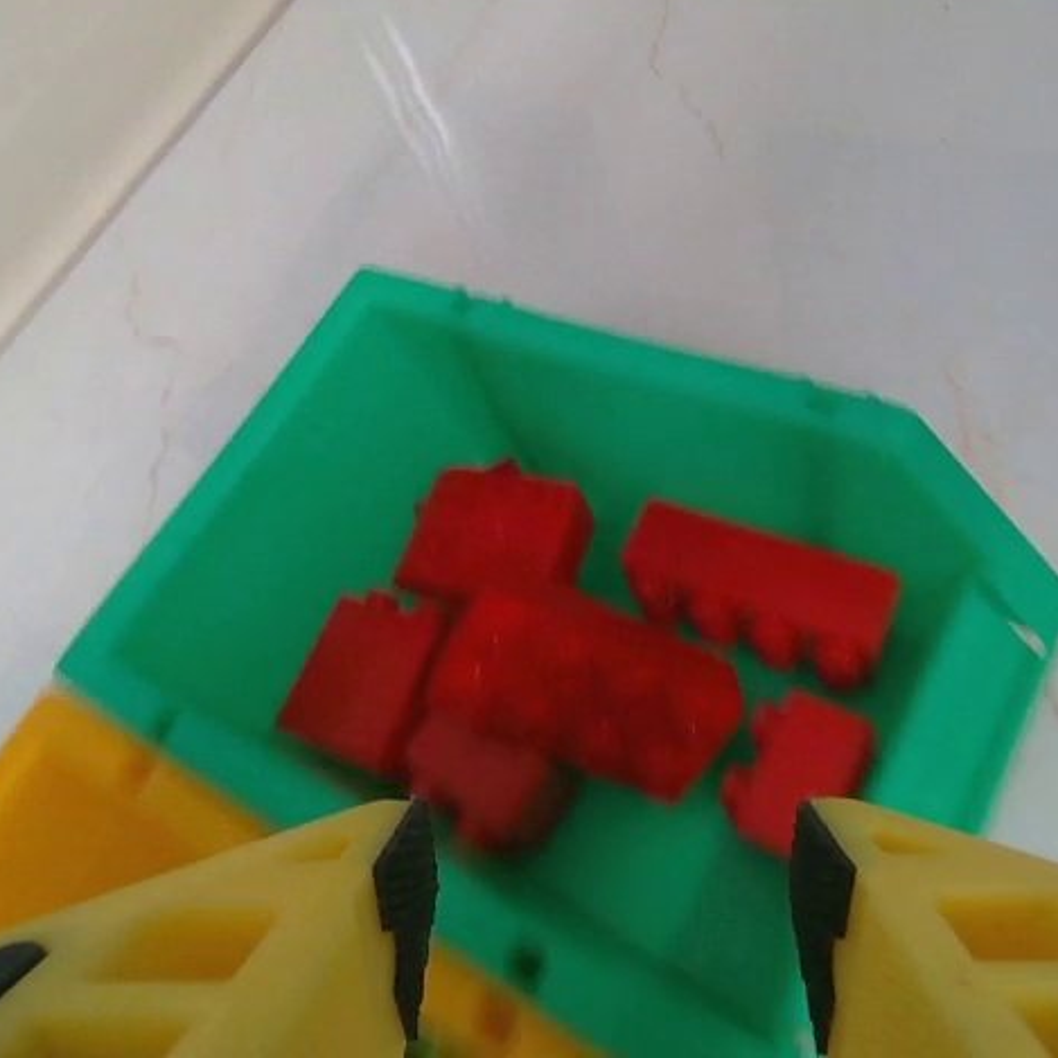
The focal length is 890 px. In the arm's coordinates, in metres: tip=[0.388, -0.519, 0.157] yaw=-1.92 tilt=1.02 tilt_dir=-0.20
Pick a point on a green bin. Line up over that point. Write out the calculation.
Green bin: pixel (274, 551)
Where the gripper would land: (744, 957)
Offset right in the image ≈ -0.097 m
Offset up in the image ≈ 0.084 m
Image right, in the arm's axes = (cos(yaw), sin(yaw)) = (cos(-1.92), sin(-1.92)) = (-0.342, -0.940)
Image up, in the arm's axes = (-sin(yaw), cos(yaw)) = (0.940, -0.342)
Move = offset right × image right + offset up × image up = -0.097 × (-0.342, -0.940) + 0.084 × (0.940, -0.342) = (0.112, 0.062) m
New position = tip + move = (0.388, -0.519) + (0.112, 0.062) = (0.500, -0.457) m
Distance to move = √(0.112² + 0.062²) = 0.128 m
Already lined up (within 0.02 m)? 0.128 ≥ 0.02, so no
